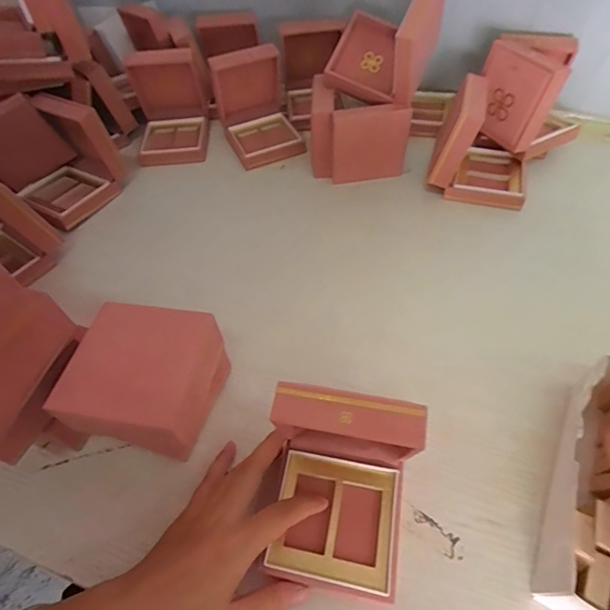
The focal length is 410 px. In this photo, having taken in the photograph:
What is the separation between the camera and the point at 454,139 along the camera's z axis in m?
0.44

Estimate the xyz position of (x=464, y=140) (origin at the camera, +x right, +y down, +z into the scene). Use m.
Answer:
(0.172, -0.176, 0.439)

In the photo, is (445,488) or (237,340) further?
(237,340)

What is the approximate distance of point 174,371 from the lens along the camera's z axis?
0.28 meters

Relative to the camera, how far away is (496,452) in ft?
1.05

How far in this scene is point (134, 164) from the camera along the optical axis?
0.56 meters

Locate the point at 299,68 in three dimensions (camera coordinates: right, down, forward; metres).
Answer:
(-0.008, -0.350, 0.605)

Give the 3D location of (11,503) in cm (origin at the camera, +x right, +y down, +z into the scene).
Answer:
(-23.1, 15.7, 32.2)

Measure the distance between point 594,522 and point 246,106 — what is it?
0.58 meters

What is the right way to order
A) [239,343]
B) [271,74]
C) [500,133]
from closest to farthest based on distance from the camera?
[239,343] < [500,133] < [271,74]

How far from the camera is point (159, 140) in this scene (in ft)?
1.92

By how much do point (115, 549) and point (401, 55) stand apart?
49.0 cm

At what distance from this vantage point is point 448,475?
312 mm

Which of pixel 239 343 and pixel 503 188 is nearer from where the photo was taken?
pixel 239 343

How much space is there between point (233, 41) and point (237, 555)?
0.64m

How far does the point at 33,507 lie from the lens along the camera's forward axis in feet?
1.05

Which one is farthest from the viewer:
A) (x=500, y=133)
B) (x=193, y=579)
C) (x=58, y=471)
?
(x=500, y=133)

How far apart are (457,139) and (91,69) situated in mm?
440

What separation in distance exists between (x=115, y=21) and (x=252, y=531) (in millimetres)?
723

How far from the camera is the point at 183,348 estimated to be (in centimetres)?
28.7

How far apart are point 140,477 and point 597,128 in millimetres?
693

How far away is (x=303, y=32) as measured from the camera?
1.846 ft

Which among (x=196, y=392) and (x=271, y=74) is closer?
(x=196, y=392)
